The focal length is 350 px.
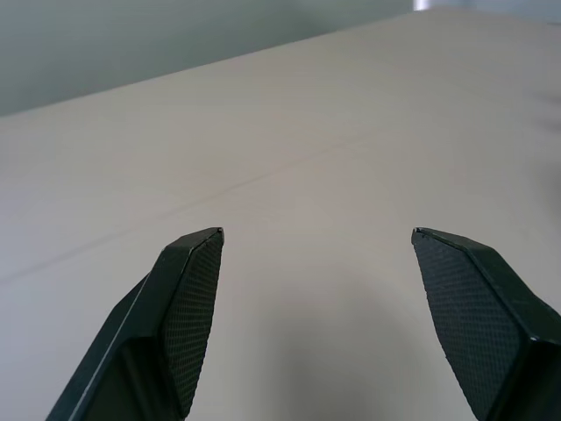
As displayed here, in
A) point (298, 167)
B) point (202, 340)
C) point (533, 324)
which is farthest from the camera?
point (298, 167)

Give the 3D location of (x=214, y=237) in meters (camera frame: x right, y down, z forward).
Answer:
(-0.018, 0.007, 0.093)

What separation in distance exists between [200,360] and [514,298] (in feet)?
0.213

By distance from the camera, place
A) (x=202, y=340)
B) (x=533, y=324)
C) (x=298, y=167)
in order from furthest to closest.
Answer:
1. (x=298, y=167)
2. (x=202, y=340)
3. (x=533, y=324)

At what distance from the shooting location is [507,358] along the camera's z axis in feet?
0.200

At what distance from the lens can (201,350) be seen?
0.256 ft

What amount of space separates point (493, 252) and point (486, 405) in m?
0.031

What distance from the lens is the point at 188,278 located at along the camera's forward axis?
7.1 cm

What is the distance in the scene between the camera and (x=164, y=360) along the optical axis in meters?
0.061

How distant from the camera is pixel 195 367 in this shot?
0.075m

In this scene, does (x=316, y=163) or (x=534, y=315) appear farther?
(x=316, y=163)

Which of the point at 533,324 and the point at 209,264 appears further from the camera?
the point at 209,264

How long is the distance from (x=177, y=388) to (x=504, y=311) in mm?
62

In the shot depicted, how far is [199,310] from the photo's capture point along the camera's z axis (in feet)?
0.253

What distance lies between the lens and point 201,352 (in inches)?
3.07

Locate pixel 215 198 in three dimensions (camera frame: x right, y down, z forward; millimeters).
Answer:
(-61, -13, 321)

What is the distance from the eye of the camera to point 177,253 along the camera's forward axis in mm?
75

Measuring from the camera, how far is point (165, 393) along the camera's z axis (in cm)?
6.4

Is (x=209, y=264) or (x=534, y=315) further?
(x=209, y=264)

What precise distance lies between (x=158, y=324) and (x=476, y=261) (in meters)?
0.064

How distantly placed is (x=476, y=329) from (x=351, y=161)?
30.1cm

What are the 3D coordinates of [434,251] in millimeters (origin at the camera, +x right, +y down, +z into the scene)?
(40, 10, 90)

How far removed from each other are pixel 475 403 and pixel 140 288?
71 millimetres
